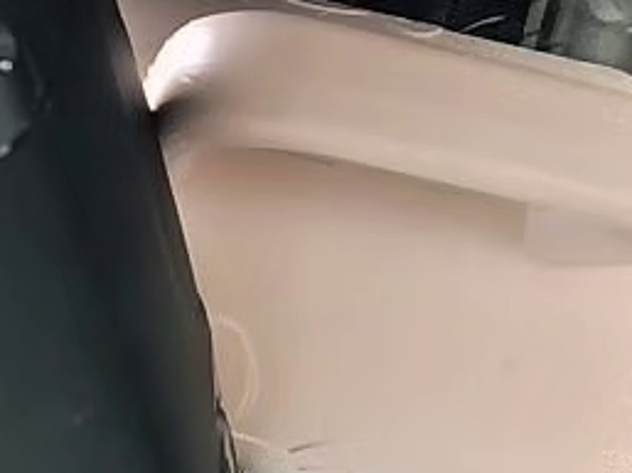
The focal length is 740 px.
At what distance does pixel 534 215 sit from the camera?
10.8 cm

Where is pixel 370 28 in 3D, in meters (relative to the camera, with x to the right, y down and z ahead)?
(0.007, -0.028, 0.100)

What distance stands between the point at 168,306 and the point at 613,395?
0.233 ft

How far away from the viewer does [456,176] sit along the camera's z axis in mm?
102

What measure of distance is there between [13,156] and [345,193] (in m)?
0.053

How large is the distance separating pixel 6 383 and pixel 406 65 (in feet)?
0.207

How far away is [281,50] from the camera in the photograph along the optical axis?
0.313 feet

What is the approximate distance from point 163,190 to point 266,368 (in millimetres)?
42

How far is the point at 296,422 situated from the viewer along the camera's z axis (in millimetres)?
117

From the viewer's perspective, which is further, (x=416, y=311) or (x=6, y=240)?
(x=416, y=311)

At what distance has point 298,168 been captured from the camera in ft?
0.334

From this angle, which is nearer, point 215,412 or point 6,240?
point 6,240

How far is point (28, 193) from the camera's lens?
64 millimetres

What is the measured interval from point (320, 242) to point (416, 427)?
0.033 m

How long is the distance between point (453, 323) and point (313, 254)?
0.91 inches

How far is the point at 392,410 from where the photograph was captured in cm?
11.9

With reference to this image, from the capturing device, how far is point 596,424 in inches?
4.75

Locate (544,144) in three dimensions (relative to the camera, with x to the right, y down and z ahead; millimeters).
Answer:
(30, -13, 104)

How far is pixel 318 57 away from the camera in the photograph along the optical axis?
9.7 centimetres

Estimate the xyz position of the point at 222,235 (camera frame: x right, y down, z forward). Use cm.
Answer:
(-1.3, 0.0, 10.1)
